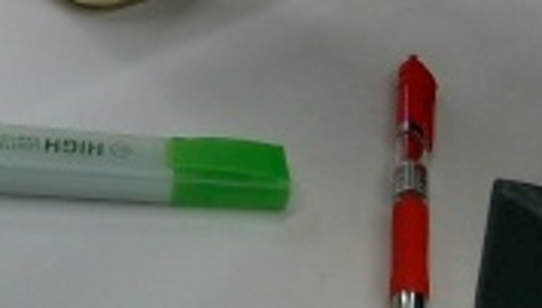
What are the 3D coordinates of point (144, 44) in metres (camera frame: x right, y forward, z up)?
(-0.055, 0.285, 0.048)

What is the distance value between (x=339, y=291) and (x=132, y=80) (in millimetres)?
119

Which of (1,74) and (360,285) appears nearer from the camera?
(360,285)

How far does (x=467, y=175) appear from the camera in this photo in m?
0.265

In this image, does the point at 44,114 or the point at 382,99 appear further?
the point at 382,99

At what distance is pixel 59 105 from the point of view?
0.245 meters

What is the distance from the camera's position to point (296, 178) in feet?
0.798

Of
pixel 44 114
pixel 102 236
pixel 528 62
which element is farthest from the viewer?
pixel 528 62

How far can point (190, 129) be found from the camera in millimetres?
250

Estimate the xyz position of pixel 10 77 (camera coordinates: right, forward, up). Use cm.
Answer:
(-10.3, 25.1, 3.0)

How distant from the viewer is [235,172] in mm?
220

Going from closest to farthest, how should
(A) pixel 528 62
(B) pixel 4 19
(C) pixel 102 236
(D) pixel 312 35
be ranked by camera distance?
1. (C) pixel 102 236
2. (B) pixel 4 19
3. (D) pixel 312 35
4. (A) pixel 528 62

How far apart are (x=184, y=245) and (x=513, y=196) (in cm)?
13.1

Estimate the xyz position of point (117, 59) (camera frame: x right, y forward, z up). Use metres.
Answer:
(-0.065, 0.274, 0.040)

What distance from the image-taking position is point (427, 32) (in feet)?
1.118

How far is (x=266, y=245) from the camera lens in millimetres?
217

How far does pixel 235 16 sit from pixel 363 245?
139 millimetres

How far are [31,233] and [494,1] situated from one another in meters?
0.285

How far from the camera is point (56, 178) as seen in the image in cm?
20.5

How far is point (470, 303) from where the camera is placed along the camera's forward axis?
0.716 feet

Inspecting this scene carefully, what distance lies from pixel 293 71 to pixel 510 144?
0.305 feet

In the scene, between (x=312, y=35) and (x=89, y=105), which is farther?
(x=312, y=35)

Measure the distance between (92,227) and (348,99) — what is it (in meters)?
0.128
